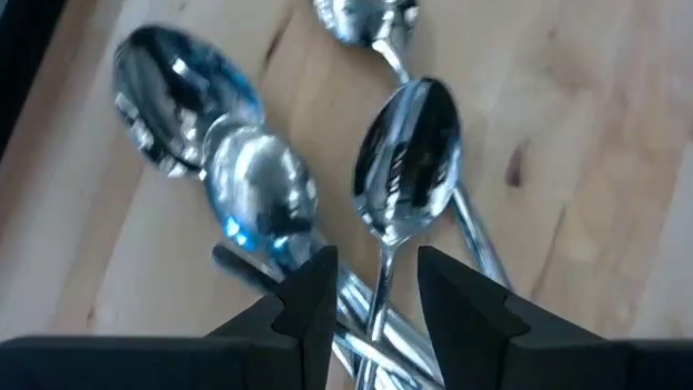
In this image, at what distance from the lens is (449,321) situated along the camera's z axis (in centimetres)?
8.0

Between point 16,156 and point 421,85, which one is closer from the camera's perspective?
point 421,85

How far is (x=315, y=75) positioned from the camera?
0.154 meters

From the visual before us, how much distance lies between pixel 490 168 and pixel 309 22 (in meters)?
0.100

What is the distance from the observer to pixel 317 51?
0.154m

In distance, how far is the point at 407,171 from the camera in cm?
12.5

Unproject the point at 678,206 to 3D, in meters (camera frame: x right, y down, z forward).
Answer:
(0.148, 0.005, 0.158)

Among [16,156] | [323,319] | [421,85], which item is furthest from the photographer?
[16,156]

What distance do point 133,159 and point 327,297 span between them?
0.384 ft

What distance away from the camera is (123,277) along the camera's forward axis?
5.75 inches

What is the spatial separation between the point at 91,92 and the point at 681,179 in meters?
0.258

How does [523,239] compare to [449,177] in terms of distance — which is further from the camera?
[523,239]

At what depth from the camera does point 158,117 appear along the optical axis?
129 mm

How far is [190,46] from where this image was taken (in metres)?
0.133

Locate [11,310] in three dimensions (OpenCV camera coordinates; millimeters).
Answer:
(-134, 46, 143)

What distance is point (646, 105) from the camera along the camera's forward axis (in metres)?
0.159

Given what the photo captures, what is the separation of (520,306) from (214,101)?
0.118m

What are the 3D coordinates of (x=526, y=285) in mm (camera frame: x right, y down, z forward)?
(78, 39, 153)

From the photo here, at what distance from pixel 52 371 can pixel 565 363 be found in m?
0.057

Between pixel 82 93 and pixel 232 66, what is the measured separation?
0.067 meters

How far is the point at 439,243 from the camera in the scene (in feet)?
0.500

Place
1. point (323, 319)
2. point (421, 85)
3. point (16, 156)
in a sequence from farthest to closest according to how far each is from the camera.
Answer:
point (16, 156) > point (421, 85) > point (323, 319)
